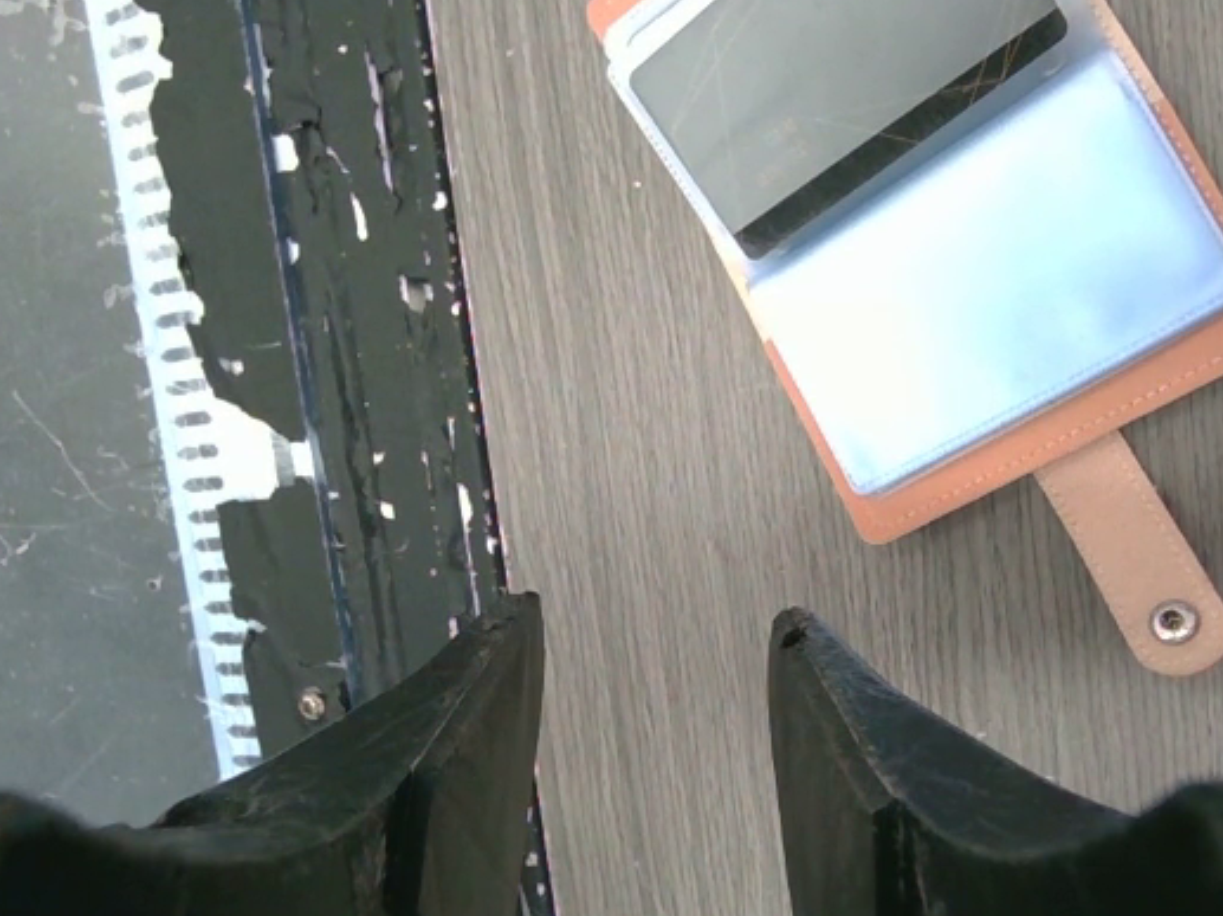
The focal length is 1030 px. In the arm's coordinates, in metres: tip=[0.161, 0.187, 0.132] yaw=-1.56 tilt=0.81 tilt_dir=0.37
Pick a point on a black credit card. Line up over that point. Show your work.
Black credit card: at (881, 17)
Spot straight below the gripper: (826, 516)
Offset right in the image ≈ 0.015 m
Offset up in the image ≈ 0.114 m
Image right, in the arm's axes = (cos(yaw), sin(yaw)) = (cos(-1.56), sin(-1.56)) = (0.011, -1.000)
Image up, in the arm's axes = (-sin(yaw), cos(yaw)) = (1.000, 0.011)
Move = offset right × image right + offset up × image up = 0.015 × (0.011, -1.000) + 0.114 × (1.000, 0.011) = (0.114, -0.014) m
Goal = tip + move = (0.161, 0.187) + (0.114, -0.014) = (0.275, 0.173) m
Distance to move = √(0.114² + (-0.014)²) = 0.115 m
Lined up already (within 0.02 m)? 0.115 ≥ 0.02, so no
